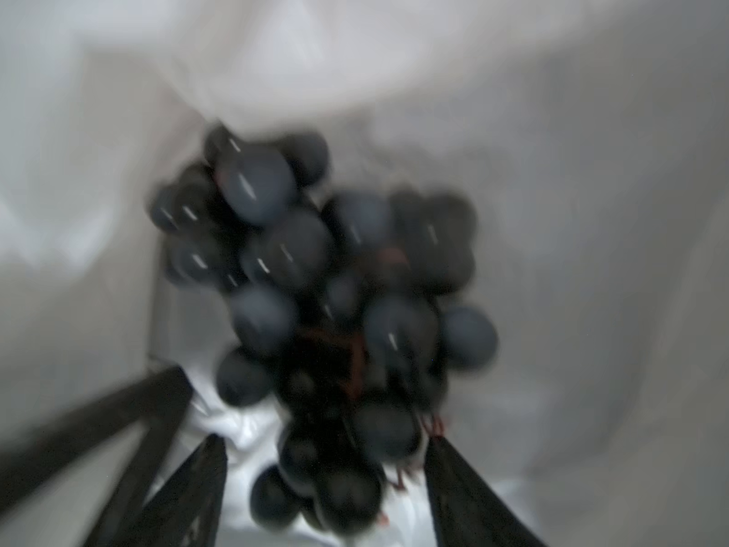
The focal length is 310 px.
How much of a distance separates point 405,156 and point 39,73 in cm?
19.0

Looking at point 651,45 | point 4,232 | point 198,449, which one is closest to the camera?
point 198,449

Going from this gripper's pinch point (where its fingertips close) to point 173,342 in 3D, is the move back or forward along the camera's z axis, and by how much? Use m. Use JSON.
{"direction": "forward", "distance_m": 0.038}

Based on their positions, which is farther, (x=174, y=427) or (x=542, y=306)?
(x=542, y=306)

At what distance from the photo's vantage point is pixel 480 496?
0.070 meters

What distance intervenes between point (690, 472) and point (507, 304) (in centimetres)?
7.6

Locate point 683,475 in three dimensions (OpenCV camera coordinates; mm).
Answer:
(106, 64, 118)

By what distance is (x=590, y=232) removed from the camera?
119 mm

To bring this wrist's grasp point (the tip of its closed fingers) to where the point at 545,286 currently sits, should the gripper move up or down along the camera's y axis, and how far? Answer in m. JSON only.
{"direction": "up", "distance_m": 0.046}

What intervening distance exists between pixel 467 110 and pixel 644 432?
0.123 metres

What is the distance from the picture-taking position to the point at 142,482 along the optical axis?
0.077 metres

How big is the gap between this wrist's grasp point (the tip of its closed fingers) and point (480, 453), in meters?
0.065

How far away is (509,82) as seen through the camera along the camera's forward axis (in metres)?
0.121

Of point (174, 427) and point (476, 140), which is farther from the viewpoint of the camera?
point (476, 140)

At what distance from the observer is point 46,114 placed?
0.138 m

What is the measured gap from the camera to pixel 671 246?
11.8 cm

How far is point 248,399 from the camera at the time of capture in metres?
0.084

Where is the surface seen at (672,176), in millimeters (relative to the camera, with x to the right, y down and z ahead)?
(103, -31, 117)

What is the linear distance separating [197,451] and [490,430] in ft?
0.336

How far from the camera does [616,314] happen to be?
0.390ft

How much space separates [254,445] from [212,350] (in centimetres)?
4.3

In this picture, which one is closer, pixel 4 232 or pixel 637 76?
pixel 637 76

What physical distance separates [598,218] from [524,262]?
1.08 inches

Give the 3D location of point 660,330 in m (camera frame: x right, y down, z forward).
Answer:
(0.100, 0.018, 0.118)

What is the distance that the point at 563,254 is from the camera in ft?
0.393

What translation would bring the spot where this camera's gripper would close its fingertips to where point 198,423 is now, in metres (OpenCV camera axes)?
(-0.062, 0.013, 0.037)

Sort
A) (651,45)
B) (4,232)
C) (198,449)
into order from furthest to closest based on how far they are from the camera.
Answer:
(4,232) → (651,45) → (198,449)
